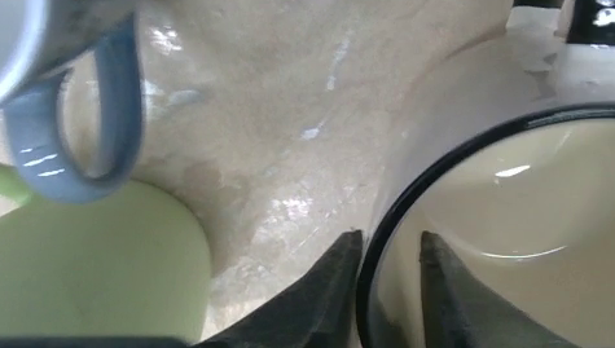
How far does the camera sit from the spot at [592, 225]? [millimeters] 169 mm
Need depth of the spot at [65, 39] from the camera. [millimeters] 104 mm
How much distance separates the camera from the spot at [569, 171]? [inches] 6.7 in
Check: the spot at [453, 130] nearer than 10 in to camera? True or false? true
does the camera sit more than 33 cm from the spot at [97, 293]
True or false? false
